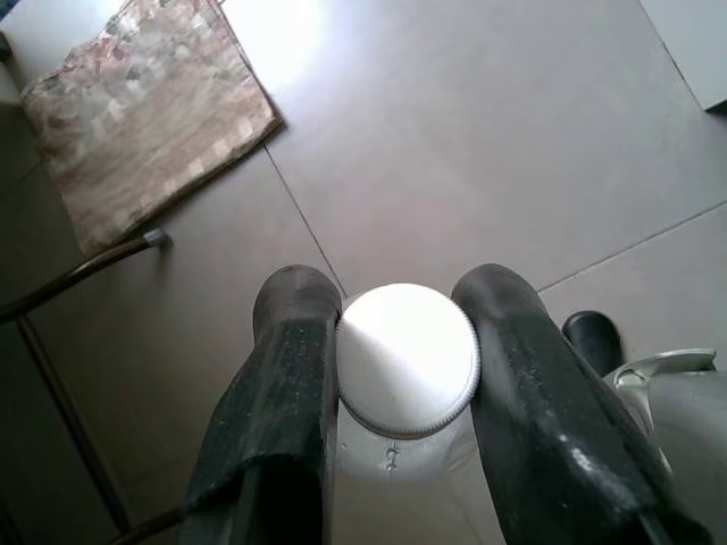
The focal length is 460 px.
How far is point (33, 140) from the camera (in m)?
0.796
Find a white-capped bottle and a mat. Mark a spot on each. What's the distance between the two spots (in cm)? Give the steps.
White-capped bottle: pixel (408, 358), depth ≈ 8.2 cm
Mat: pixel (141, 108), depth ≈ 73.3 cm
Gap across the image ≈ 47.1 cm
Depth gap = 73.3 - 8.2 = 65.1 cm
Straight-line distance = sqrt(gap across the image^2 + depth gap^2) = sqrt(47.1^2 + 65.1^2) = 80.4 cm
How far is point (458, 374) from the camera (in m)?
0.081
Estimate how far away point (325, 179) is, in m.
0.676
